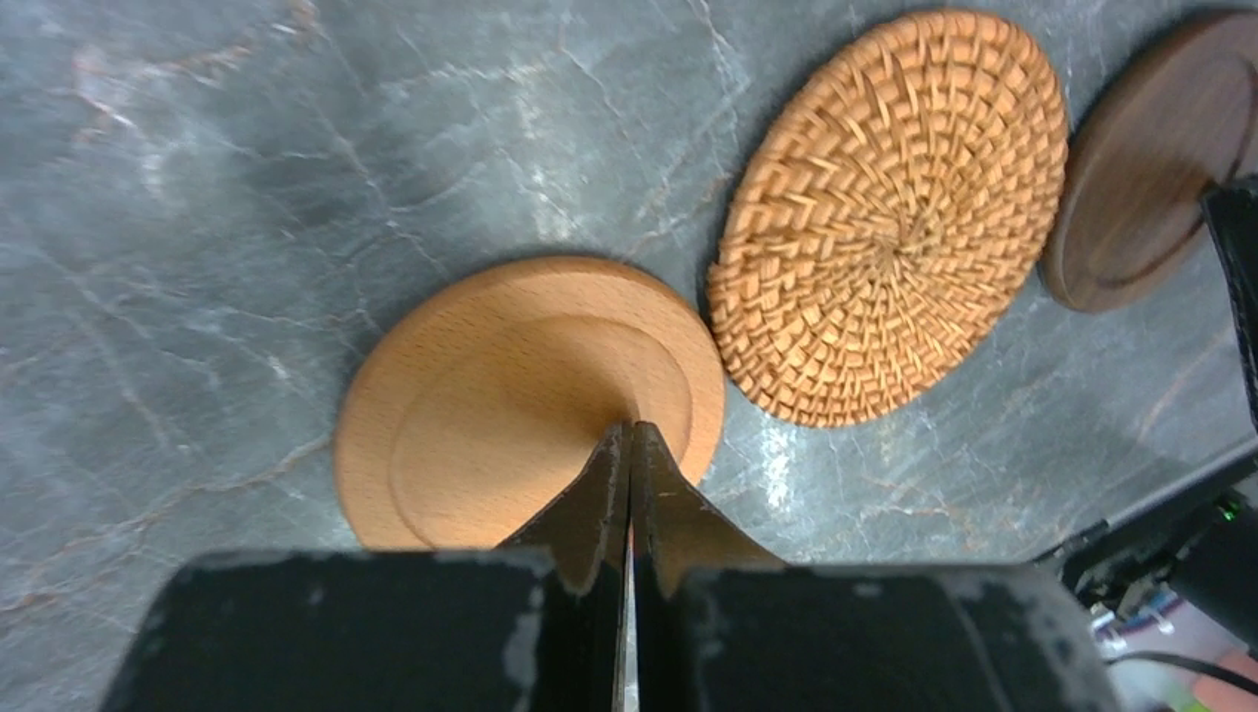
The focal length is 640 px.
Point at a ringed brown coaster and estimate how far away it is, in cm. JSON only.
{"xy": [557, 347], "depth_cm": 13.2}
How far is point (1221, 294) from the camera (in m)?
0.258
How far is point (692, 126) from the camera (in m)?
0.128
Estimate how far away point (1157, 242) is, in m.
0.206
